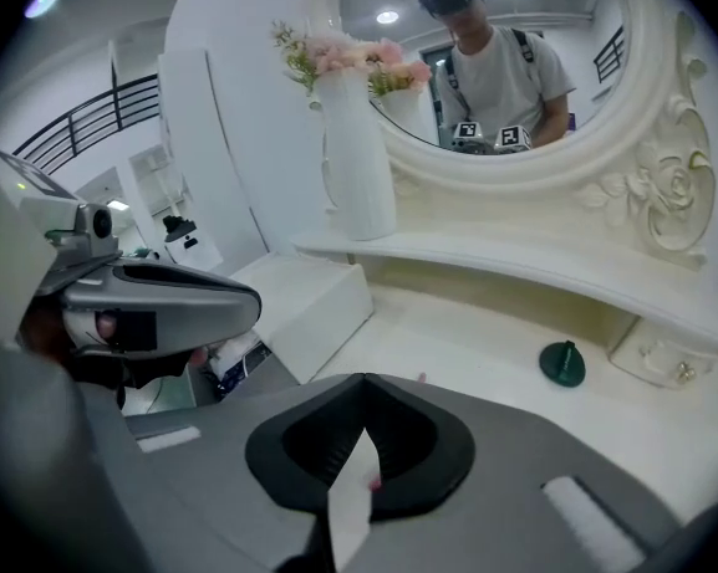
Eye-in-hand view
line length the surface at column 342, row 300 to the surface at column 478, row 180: 23.4cm
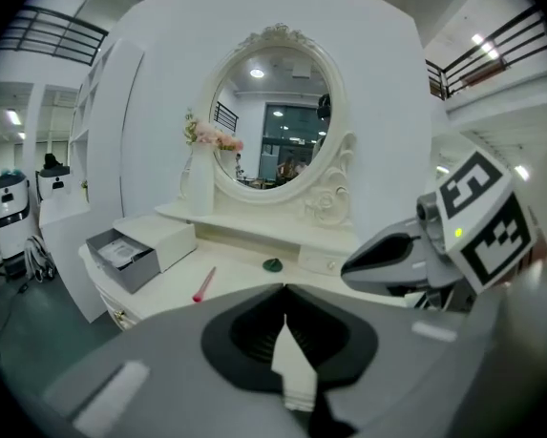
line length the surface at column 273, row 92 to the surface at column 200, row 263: 485.1cm
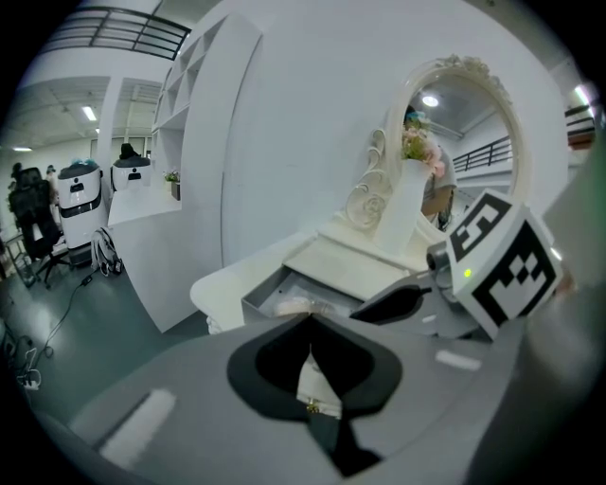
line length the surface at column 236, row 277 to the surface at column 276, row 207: 41.0cm
